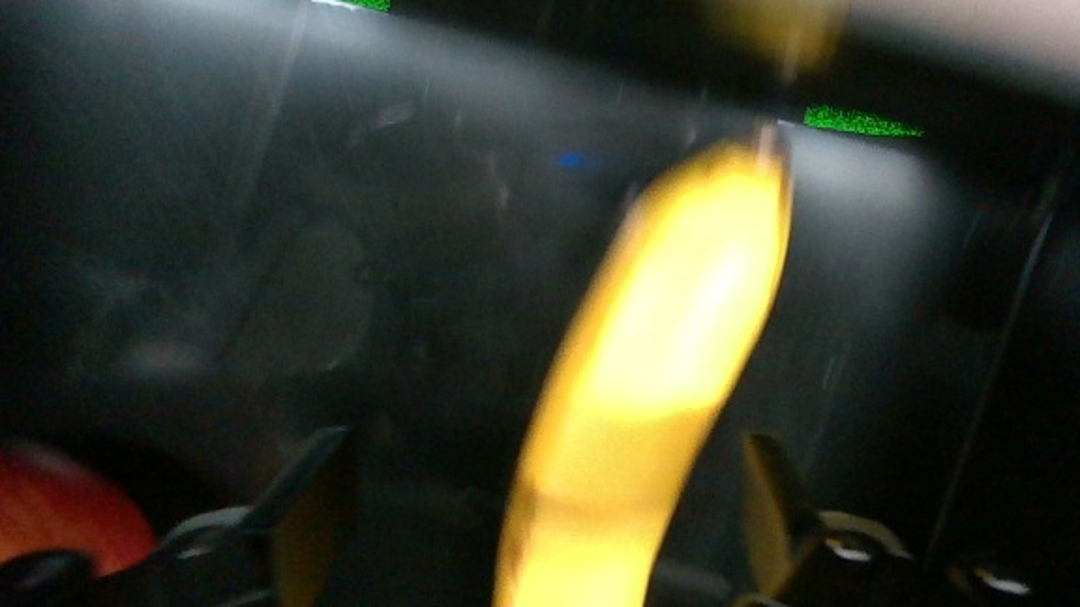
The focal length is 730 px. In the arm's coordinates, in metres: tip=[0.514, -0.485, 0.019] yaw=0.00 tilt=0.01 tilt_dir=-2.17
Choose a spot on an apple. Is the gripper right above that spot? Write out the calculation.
Apple: pixel (53, 508)
Going straight down, the gripper lands at: (547, 481)
Gap right in the image ≈ -0.110 m
Gap up in the image ≈ -0.003 m
Image right, in the arm's axes = (cos(yaw), sin(yaw)) = (cos(0.00), sin(0.00)) = (1.000, 0.000)
Image up, in the arm's axes = (-sin(yaw), cos(yaw)) = (0.000, 1.000)
Move = gap right * image right + gap up * image up = -0.110 * (1.000, 0.000) + (-0.003) * (0.000, 1.000) = (-0.110, -0.003) m
New position = tip + move = (0.514, -0.485) + (-0.110, -0.003) = (0.404, -0.488) m
Distance to move = sqrt((-0.110)^2 + (-0.003)^2) = 0.110 m
Lined up (within 0.02 m)? 0.110 >= 0.02, so no
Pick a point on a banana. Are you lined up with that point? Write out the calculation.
Banana: pixel (662, 349)
Going straight down, the gripper lands at: (547, 481)
Gap right in the image ≈ 0.025 m
Gap up in the image ≈ 0.036 m
Image right, in the arm's axes = (cos(yaw), sin(yaw)) = (cos(0.00), sin(0.00)) = (1.000, 0.000)
Image up, in the arm's axes = (-sin(yaw), cos(yaw)) = (0.000, 1.000)
Move = gap right * image right + gap up * image up = 0.025 * (1.000, 0.000) + 0.036 * (0.000, 1.000) = (0.025, 0.036) m
New position = tip + move = (0.514, -0.485) + (0.025, 0.036) = (0.539, -0.449) m
Distance to move = sqrt(0.025^2 + 0.036^2) = 0.044 m
Lined up (within 0.02 m)? 0.044 >= 0.02, so no
